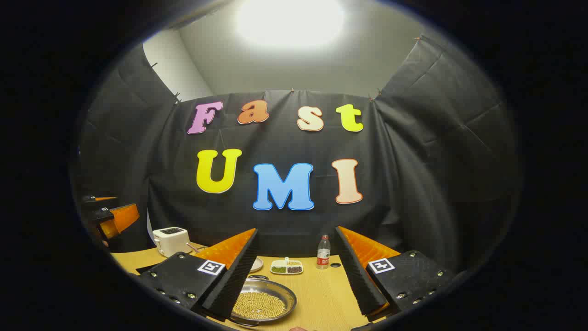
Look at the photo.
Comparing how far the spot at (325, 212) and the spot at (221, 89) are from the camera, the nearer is the spot at (325, 212).
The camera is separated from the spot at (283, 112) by 37.3 in.
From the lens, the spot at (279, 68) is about 69.9 in away.
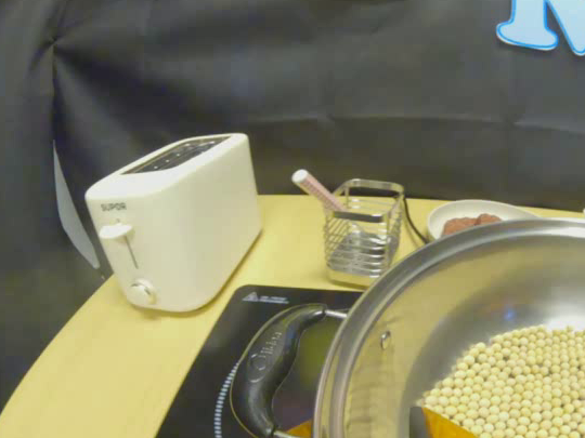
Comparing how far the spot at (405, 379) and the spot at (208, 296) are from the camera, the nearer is the spot at (405, 379).
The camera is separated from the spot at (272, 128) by 24.0 in.
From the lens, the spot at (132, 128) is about 26.0 in away.
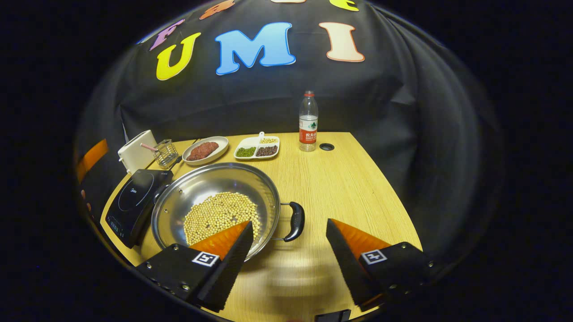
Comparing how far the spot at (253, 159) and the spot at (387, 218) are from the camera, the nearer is the spot at (387, 218).
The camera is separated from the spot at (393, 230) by 8.1 in.
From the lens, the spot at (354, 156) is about 17.5 in away.
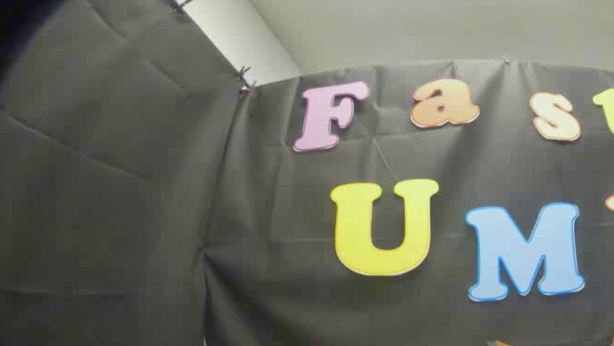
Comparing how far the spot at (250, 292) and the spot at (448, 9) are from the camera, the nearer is the spot at (250, 292).
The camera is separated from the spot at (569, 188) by 26.2 in.
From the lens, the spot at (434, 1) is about 77.1 in away.
